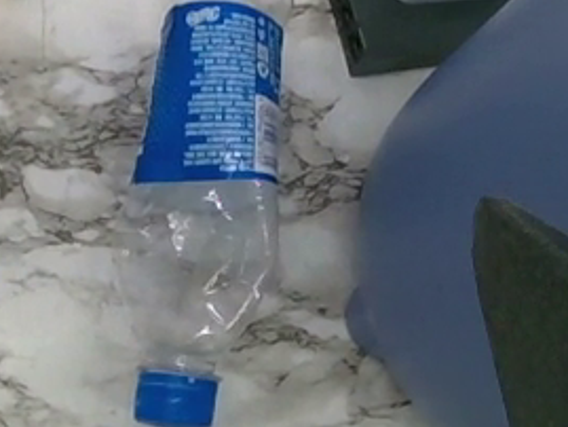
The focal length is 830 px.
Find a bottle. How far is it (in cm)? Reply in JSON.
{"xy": [201, 208], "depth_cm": 32.9}
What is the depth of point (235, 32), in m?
0.345
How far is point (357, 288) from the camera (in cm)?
37.7
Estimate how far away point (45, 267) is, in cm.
34.6
